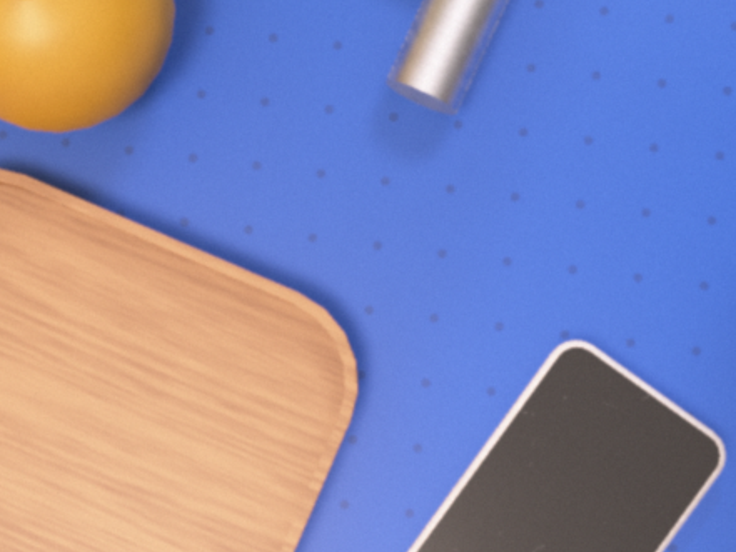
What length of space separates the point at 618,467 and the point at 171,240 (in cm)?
17.2

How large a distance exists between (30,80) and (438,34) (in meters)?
0.14

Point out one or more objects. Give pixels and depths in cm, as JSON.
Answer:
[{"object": "tray", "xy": [75, 439], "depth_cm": 52.2}]

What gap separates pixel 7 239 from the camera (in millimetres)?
527

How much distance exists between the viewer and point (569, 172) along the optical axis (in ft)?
1.73

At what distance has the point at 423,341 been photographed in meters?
0.53

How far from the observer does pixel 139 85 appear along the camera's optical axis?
49.0 cm

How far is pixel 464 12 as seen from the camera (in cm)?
50.6

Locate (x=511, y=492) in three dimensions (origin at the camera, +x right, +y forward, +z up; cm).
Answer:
(4.9, 51.3, -7.5)

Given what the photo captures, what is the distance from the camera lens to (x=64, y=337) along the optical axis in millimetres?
524

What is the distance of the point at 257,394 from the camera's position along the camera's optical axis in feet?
1.71

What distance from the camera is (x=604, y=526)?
1.679ft

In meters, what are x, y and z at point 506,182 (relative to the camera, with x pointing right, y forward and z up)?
(0.049, 0.528, 0.033)
